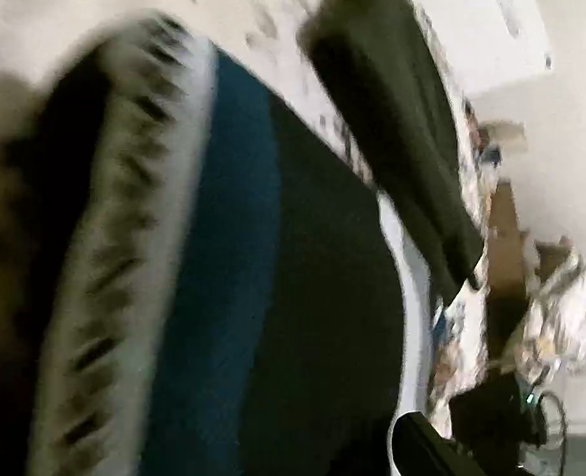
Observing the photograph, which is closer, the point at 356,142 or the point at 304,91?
the point at 304,91

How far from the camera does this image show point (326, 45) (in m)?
0.25

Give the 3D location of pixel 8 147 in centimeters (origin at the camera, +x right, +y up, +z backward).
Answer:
(-7.5, 2.8, -8.5)

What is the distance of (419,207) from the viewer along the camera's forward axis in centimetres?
32.4

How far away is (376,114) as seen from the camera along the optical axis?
275 millimetres

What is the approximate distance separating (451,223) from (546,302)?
1.54 m

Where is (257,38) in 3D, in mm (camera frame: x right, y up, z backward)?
(-15, 113, -202)

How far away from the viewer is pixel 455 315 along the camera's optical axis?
46.0 cm

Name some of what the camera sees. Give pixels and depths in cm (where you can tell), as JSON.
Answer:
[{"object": "small dark garment", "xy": [292, 346]}, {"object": "folded dark garment", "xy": [395, 121], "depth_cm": 27.7}]

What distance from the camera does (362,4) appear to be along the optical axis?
30.2 cm

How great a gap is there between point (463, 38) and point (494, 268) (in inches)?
38.07

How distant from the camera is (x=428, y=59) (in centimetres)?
41.6

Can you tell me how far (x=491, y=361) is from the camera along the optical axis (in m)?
1.62

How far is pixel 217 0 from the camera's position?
17.8 centimetres

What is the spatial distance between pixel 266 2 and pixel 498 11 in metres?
1.31

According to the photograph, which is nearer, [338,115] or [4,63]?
[4,63]

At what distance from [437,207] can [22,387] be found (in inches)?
12.64

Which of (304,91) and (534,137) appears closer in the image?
(304,91)
